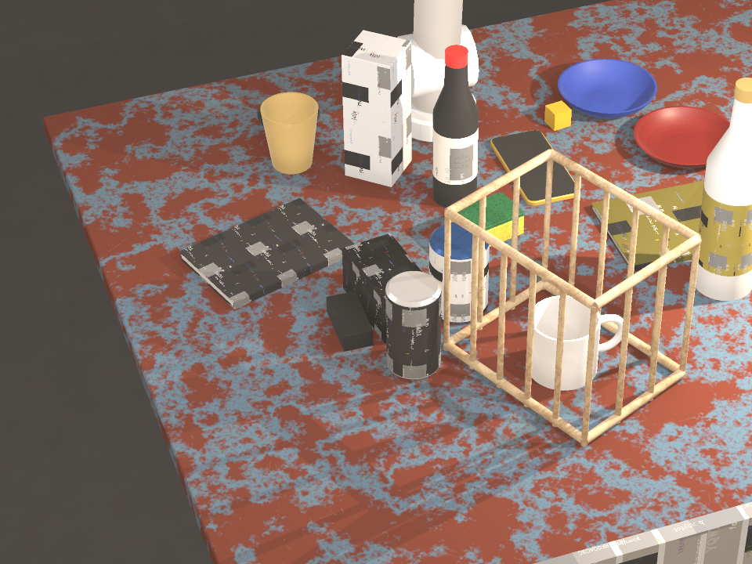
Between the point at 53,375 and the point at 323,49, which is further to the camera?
the point at 323,49

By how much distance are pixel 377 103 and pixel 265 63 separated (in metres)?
1.66

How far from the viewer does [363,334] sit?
2336 millimetres

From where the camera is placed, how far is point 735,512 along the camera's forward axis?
194.6 centimetres

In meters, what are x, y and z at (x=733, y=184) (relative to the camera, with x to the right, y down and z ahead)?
(0.431, -0.117, 2.295)

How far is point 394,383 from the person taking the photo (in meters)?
2.30

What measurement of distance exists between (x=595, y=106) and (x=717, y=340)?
1.710ft

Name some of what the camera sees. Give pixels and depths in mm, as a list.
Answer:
- box (377, 107): 2532 mm
- bottle (454, 132): 2487 mm

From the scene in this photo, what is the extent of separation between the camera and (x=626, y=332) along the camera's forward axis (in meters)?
2.15

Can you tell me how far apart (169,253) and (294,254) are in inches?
6.56

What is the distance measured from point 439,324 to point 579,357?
0.17 m

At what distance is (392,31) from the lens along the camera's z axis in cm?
424.3

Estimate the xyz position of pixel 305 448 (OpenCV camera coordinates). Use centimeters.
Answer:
(-8.2, 19.3, 221.4)

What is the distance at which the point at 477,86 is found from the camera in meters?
2.79

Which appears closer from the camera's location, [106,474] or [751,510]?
[751,510]

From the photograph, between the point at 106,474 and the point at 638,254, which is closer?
the point at 638,254

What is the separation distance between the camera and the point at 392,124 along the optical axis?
2546 mm

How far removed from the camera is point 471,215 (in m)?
2.49
